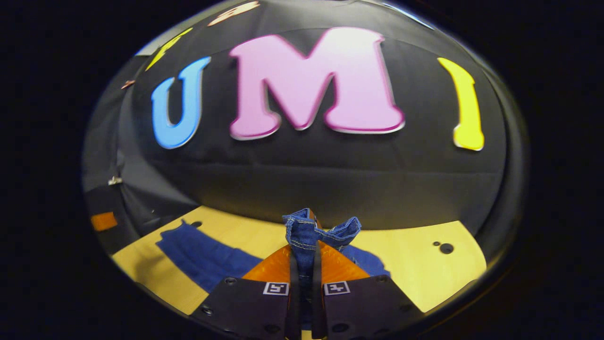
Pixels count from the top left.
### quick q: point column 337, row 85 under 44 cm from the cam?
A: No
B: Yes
B

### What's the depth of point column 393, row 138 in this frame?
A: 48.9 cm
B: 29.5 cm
B

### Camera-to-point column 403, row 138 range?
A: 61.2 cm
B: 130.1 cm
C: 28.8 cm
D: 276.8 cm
C

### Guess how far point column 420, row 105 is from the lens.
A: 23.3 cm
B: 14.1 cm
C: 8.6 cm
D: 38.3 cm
A

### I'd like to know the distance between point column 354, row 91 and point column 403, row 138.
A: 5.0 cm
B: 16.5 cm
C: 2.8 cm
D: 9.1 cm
B

